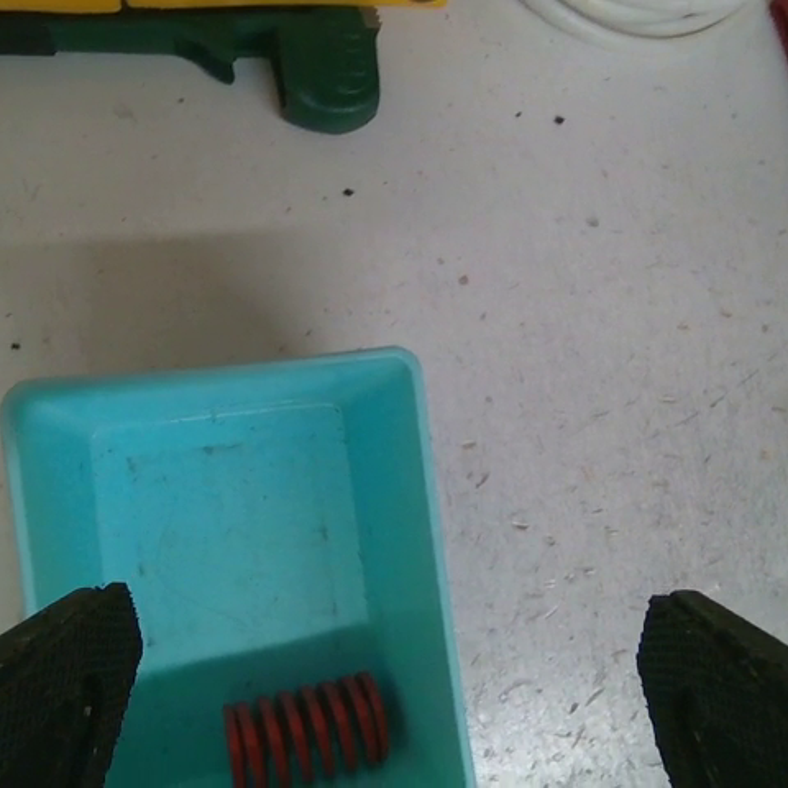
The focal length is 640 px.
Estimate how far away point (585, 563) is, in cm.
27.5
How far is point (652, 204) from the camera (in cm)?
29.6
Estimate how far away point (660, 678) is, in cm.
9.4
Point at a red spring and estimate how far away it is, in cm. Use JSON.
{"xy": [291, 726], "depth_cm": 20.5}
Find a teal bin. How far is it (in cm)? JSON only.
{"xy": [258, 499], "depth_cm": 23.4}
